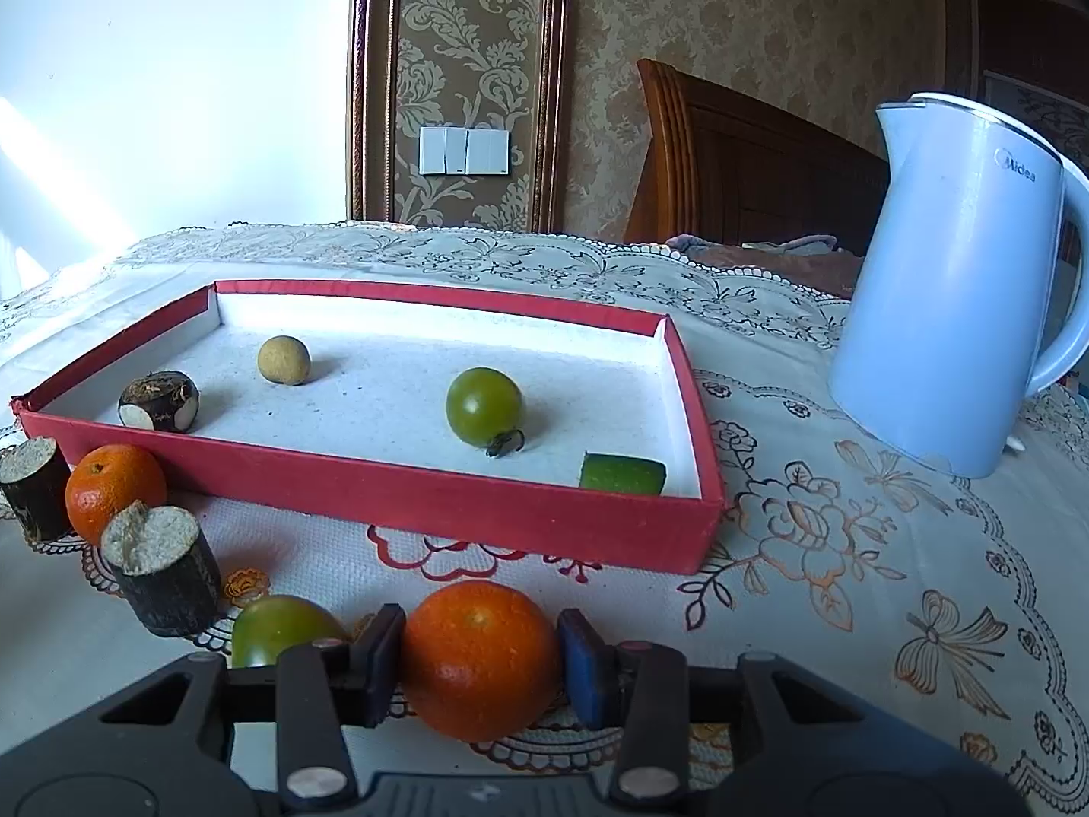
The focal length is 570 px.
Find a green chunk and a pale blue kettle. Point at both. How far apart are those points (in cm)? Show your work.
Green chunk: pixel (623, 475), depth ~ 18.8 cm
Pale blue kettle: pixel (937, 362), depth ~ 25.2 cm
Offset in the image plane ~ 23.4 cm
Depth offset = 25.2 - 18.8 = 6.4 cm
Total distance = sqrt(offset in the image plane**2 + depth offset**2) = sqrt(23.4**2 + 6.4**2) = 24.3 cm
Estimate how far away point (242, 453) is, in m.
0.192
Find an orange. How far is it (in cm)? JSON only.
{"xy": [481, 650], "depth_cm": 11.7}
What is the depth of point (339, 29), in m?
0.699
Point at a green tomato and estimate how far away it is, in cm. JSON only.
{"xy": [273, 623], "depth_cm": 13.5}
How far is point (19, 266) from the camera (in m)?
0.697
